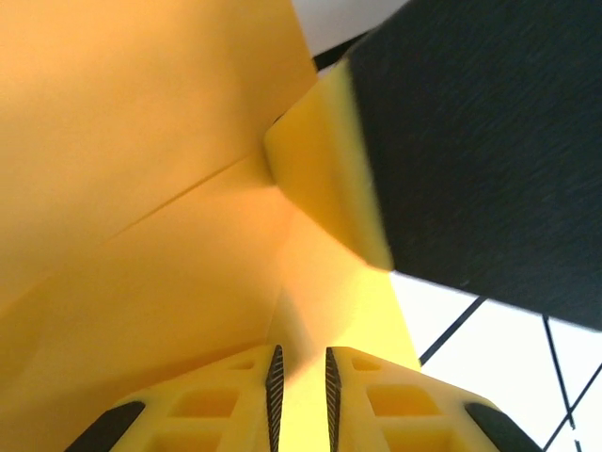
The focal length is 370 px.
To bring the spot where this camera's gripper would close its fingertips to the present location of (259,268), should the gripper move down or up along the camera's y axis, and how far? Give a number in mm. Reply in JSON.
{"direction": "up", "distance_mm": 24}

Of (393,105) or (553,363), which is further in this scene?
(553,363)

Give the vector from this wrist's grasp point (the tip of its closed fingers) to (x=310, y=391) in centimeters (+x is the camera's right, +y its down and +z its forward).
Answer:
(0.2, 1.2, 1.1)

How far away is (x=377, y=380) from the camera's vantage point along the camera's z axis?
7.1 cm

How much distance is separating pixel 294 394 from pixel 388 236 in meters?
0.063

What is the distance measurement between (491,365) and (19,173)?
165mm

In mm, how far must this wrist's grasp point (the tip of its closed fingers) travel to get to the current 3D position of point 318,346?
11

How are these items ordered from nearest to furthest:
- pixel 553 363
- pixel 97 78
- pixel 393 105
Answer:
1. pixel 393 105
2. pixel 97 78
3. pixel 553 363

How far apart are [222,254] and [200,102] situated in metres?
0.035

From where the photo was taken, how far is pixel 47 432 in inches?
2.89

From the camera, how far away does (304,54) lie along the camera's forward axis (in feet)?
0.302

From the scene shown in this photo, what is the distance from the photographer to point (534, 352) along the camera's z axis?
164 mm

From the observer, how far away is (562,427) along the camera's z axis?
18.4cm

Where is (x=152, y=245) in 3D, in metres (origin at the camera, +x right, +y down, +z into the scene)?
(-0.031, 0.004, 0.080)

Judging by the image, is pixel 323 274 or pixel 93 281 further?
pixel 323 274

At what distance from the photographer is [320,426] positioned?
0.108 m

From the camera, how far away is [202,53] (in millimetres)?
80

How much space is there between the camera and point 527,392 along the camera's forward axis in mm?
164

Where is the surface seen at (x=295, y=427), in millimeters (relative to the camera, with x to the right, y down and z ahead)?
(-1, 55, 103)

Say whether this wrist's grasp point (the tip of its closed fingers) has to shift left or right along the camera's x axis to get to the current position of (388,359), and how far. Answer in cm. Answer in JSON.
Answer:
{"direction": "right", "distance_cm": 2.7}

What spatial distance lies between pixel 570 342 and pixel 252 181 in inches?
7.14

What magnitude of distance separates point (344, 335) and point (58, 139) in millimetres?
85

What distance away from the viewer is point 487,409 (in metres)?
0.061

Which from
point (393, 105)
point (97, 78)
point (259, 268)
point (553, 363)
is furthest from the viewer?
point (553, 363)

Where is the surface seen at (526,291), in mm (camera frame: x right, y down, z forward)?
(33, 9, 54)

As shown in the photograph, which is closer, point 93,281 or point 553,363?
point 93,281

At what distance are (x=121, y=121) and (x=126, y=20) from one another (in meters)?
0.020
